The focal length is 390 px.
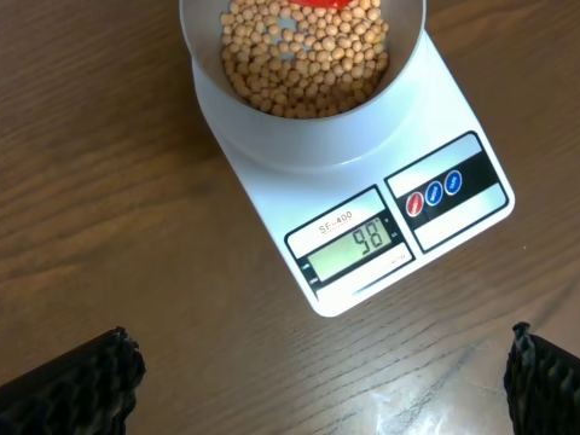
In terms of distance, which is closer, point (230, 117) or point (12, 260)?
point (230, 117)

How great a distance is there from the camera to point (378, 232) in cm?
24.6

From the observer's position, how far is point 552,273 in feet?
0.84

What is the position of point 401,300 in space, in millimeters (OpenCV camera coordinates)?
(76, 56, 261)

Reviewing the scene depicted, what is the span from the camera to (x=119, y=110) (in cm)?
27.9

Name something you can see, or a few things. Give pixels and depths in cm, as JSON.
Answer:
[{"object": "scale", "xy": [300, 195], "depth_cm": 24.5}, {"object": "wooden table", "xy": [58, 181], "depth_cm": 27.9}, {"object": "display", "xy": [353, 247], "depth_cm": 24.7}]

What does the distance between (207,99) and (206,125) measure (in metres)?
0.07

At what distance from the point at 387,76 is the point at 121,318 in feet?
0.75

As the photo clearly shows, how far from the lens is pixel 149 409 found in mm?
267

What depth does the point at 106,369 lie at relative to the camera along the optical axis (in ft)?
0.29

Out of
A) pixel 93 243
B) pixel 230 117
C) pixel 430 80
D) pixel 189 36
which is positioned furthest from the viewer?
pixel 93 243

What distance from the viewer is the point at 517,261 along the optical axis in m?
0.26

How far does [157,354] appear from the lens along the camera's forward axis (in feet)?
0.88

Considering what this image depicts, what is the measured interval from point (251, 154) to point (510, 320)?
0.673 ft

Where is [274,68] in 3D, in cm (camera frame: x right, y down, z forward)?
(-0.8, -8.4, 22.2)

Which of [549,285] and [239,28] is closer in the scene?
[239,28]

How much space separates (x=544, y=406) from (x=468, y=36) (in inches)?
10.40

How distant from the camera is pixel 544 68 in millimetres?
264
